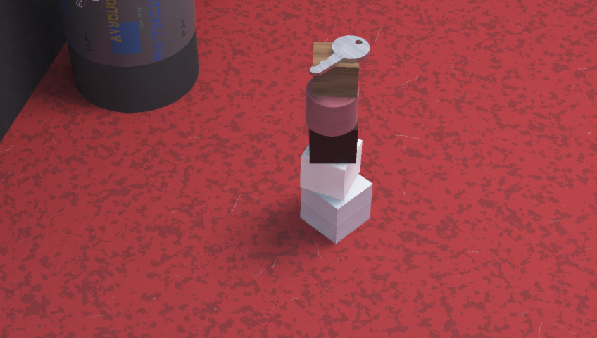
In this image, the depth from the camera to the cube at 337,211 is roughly 636 millimetres.
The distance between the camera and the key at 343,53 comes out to 576 millimetres.
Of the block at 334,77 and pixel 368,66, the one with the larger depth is pixel 368,66.
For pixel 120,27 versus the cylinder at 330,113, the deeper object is pixel 120,27.
